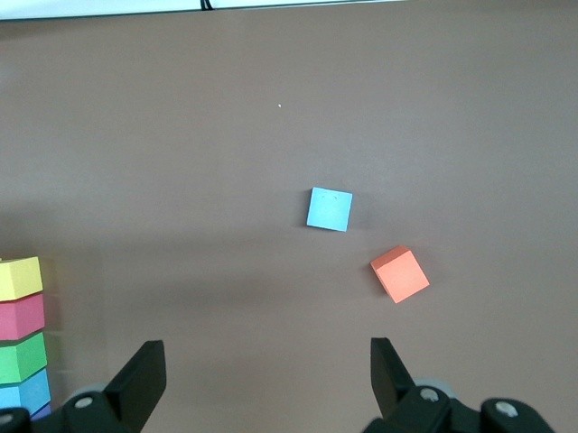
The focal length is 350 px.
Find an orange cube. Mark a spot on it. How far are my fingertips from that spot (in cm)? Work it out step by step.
Where the fingertips would meet: pixel (268, 345), depth ≈ 16.4 cm
Orange cube: pixel (400, 274), depth ≈ 53.5 cm
Ahead = object depth - fingertip depth = 53.5 - 16.4 = 37.1 cm
Right of the fingertips ≈ 17.8 cm
Down from the fingertips ≈ 2.7 cm
Distance = √(ahead² + right² + down²) = √(37.1² + 17.8² + 2.7²) = 41.2 cm
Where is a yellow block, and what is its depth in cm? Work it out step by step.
Pixel: (21, 280)
Edges: (17, 259), (21, 297)
Apparent size = √((21 - 17)² + (297 - 259)²) = 38 px
Real size ≈ 6.2 cm
Depth = focal length × real size / apparent size = 350 × 6.2 / 38 = 57.1 cm
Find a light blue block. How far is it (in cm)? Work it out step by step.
Pixel: (330, 207)
Edges: (326, 229), (332, 190)
Apparent size = √((332 - 326)² + (229 - 190)²) = 39 px
Real size ≈ 5.9 cm
Depth = focal length × real size / apparent size = 350 × 5.9 / 39 = 52.9 cm
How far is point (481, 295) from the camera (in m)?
0.591
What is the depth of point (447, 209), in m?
0.585
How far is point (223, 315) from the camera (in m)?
0.604
